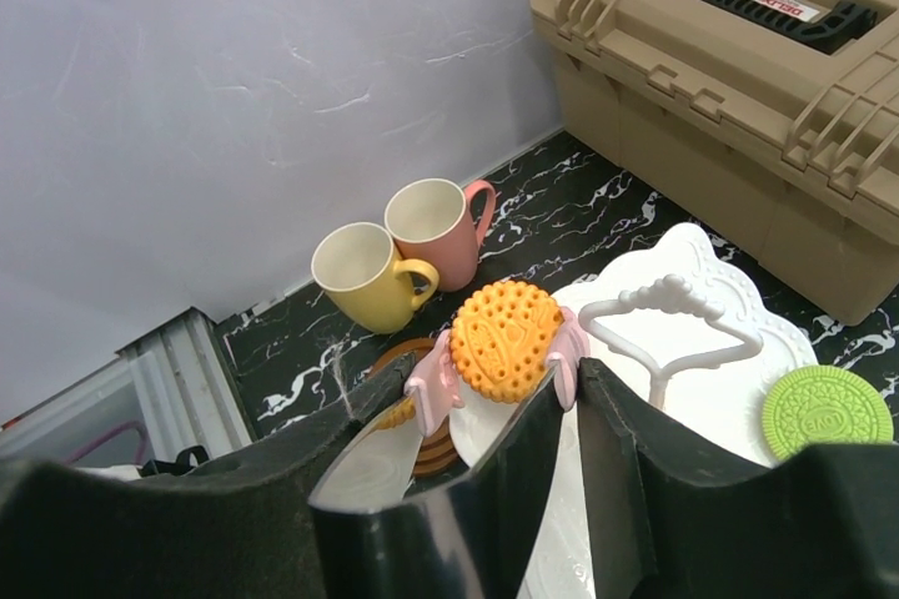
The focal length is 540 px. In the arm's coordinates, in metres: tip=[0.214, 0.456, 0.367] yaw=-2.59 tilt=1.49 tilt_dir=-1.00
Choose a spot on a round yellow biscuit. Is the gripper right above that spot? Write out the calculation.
Round yellow biscuit: at (506, 323)
Spot straight below the gripper: (495, 368)
Offset right in the image ≈ 0.005 m
Offset up in the image ≈ 0.011 m
Image right, in the arm's axes = (cos(yaw), sin(yaw)) = (cos(-2.59), sin(-2.59)) = (-0.852, -0.524)
Image up, in the arm's axes = (-sin(yaw), cos(yaw)) = (0.524, -0.852)
Move = offset right × image right + offset up × image up = 0.005 × (-0.852, -0.524) + 0.011 × (0.524, -0.852) = (0.002, -0.012) m
New position = tip + move = (0.214, 0.456) + (0.002, -0.012) = (0.216, 0.444) m
Distance to move = √(0.002² + (-0.012)²) = 0.012 m
Lined up (within 0.02 m)? 0.012 < 0.02, so yes
